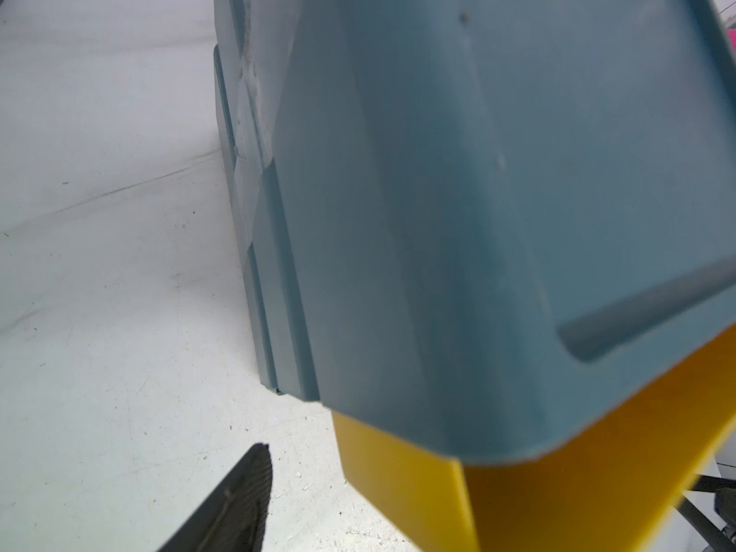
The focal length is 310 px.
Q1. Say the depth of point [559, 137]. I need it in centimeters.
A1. Point [559, 137] sits about 5.6 cm away.

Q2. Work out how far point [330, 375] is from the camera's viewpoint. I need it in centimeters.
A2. Somewhere near 7.7 cm.

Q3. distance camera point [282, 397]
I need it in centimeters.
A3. Approximately 22.9 cm.

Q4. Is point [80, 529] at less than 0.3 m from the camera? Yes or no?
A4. yes

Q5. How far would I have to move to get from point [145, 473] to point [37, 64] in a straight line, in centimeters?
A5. Straight line: 26.0 cm.

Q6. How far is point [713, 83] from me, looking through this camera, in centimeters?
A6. Point [713, 83] sits about 10.9 cm away.

